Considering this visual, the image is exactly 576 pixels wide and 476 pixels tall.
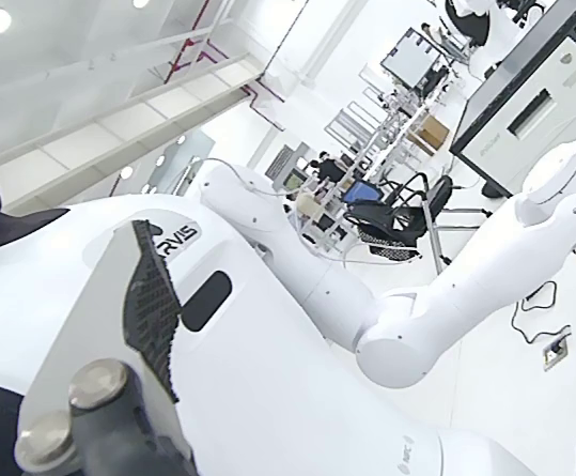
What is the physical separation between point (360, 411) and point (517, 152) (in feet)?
2.419

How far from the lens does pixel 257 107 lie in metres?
6.577

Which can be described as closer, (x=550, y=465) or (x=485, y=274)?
(x=485, y=274)

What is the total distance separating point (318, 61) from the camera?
628.9 centimetres

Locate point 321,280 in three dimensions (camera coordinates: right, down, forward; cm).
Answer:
(3.6, 5.4, 67.2)

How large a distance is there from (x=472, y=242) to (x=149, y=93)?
6.322m

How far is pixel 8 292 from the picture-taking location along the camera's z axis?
16.58 inches

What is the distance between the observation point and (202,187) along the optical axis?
2.140ft

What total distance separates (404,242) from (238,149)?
424.3 cm

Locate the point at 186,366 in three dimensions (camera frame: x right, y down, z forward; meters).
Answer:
(-0.075, 0.094, 0.419)

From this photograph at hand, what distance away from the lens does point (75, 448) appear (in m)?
0.086

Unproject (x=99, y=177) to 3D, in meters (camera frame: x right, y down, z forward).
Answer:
(-1.922, -0.641, 5.875)

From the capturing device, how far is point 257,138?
6656mm

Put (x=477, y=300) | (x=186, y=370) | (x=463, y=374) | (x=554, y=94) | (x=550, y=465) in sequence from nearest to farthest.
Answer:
(x=186, y=370) < (x=477, y=300) < (x=554, y=94) < (x=550, y=465) < (x=463, y=374)

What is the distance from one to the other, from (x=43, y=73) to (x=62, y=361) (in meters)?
5.658

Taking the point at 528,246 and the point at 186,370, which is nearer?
the point at 186,370

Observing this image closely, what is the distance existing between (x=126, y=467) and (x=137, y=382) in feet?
0.053

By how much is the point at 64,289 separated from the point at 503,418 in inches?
74.87

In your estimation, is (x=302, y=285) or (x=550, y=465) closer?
(x=302, y=285)

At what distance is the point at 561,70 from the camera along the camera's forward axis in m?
0.881

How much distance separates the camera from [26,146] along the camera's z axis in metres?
5.625

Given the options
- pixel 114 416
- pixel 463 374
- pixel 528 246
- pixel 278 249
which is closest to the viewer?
pixel 114 416

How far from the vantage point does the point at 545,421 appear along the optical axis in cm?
165.4
